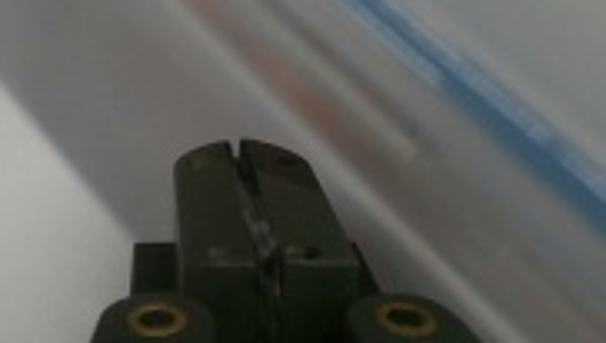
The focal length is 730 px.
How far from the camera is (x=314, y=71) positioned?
14.9 cm

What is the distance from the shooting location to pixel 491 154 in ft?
0.482

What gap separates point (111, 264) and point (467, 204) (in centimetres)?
6.7

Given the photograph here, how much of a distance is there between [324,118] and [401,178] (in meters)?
0.018

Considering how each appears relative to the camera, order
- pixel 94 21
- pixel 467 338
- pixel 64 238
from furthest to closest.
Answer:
1. pixel 94 21
2. pixel 64 238
3. pixel 467 338

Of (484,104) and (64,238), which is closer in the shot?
(64,238)

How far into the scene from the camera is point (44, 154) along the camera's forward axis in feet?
0.424

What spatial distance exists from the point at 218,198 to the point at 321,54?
0.068 metres

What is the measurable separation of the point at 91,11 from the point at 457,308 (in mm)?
91

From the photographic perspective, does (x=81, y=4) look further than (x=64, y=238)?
Yes

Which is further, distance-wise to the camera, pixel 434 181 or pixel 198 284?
pixel 434 181

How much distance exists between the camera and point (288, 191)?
3.60 inches

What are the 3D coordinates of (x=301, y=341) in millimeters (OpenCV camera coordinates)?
(0, 18, 78)

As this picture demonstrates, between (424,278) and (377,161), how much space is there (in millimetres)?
23

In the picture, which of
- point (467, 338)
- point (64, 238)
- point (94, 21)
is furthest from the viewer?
point (94, 21)

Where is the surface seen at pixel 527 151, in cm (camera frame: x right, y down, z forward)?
(4.2, -0.4, 14.9)

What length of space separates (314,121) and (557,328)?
0.056 m

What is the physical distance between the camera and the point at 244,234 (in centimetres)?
8.3

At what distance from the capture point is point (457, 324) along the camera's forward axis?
2.95 inches

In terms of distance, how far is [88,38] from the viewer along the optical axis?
14.2 centimetres

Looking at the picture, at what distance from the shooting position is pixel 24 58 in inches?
5.41

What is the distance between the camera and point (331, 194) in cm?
13.8

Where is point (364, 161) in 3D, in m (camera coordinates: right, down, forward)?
(0.011, -0.002, 0.142)
